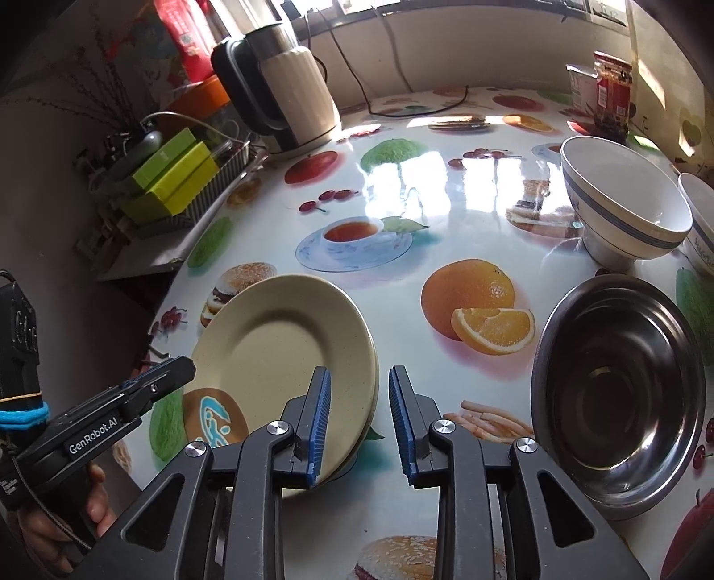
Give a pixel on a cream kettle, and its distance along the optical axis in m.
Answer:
[286,94], 0.311 m

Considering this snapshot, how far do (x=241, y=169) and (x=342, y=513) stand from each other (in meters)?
0.57

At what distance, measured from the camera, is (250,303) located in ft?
0.63

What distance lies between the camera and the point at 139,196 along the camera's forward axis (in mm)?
387

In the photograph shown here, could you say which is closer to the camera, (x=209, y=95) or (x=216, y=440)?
(x=216, y=440)

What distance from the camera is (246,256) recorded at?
0.28 metres

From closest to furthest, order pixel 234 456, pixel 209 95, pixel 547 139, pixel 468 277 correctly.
pixel 234 456, pixel 468 277, pixel 547 139, pixel 209 95

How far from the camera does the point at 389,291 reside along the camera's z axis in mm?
197

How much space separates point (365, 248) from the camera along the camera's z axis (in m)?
0.23

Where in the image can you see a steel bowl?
[620, 393]

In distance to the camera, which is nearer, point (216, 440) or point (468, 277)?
point (216, 440)

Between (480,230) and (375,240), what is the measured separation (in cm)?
8.9

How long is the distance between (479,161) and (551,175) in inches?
3.23

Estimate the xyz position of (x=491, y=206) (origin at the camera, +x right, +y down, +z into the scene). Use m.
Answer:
(0.118, -0.085, 0.208)

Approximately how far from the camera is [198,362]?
181 mm

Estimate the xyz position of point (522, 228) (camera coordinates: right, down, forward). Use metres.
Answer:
(0.133, -0.060, 0.186)

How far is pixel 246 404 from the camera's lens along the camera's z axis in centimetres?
16.0

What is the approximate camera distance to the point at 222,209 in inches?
14.95

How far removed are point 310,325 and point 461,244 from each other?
128mm
